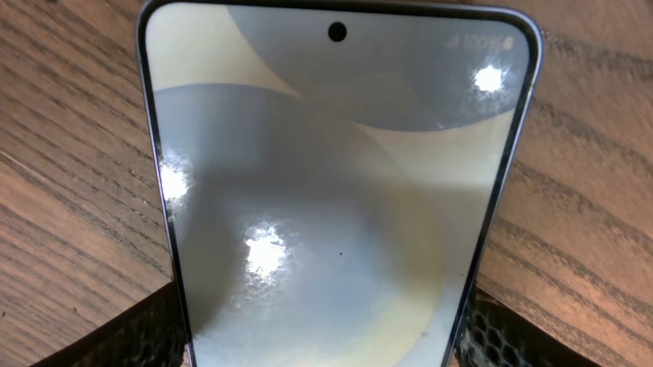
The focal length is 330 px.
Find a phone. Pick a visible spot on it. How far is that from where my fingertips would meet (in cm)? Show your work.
Where the fingertips would meet: pixel (324, 301), depth ≈ 9.5 cm
Phone: pixel (337, 107), depth ≈ 6.3 cm
Forward = object depth − fingertip depth = 6.3 − 9.5 = -3.2 cm
Right of the fingertips ≈ 0.3 cm
Down from the fingertips ≈ -4.8 cm
Straight-line distance = √(forward² + right² + down²) = √((-3.2)² + 0.3² + (-4.8)²) = 5.8 cm
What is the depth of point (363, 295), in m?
0.081
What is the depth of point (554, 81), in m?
0.071
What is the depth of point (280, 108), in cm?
6.3
